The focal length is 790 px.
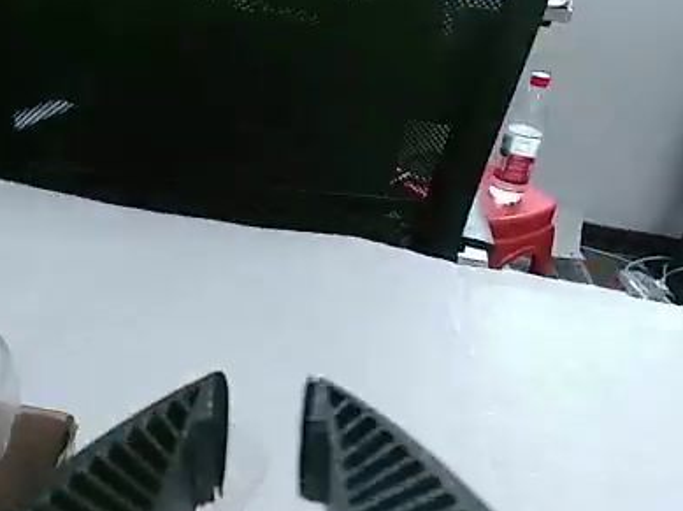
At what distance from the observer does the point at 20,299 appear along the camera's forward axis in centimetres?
36.2

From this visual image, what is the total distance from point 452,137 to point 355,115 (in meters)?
0.08

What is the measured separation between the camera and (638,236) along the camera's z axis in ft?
6.49

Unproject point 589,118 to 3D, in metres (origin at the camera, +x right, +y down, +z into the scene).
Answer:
(0.550, -0.305, 1.831)

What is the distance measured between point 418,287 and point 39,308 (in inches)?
7.89

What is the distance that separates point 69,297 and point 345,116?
10.47 inches

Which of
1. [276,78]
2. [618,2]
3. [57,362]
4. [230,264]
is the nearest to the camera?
[57,362]

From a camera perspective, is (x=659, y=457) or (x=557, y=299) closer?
(x=659, y=457)

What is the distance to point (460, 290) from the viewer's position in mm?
447

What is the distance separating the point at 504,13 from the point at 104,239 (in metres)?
0.29

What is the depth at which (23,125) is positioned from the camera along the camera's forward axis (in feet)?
1.99

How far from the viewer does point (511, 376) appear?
0.39 metres

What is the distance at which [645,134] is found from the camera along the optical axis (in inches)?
72.62

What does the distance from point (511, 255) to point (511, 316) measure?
92.7 centimetres

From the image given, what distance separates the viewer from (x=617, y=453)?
0.35 metres

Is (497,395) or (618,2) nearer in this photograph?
(497,395)

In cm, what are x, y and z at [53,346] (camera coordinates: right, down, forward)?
(-12.6, 4.0, 33.7)

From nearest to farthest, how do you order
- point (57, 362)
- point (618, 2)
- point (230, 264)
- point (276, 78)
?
point (57, 362) → point (230, 264) → point (276, 78) → point (618, 2)

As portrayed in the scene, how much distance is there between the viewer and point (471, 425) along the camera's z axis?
349mm

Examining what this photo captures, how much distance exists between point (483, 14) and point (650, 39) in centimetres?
137.5

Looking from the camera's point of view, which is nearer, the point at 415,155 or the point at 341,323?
the point at 341,323

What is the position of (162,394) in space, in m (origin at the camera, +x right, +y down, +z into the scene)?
(-0.075, 0.058, 0.325)

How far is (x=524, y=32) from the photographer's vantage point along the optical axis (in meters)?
0.53
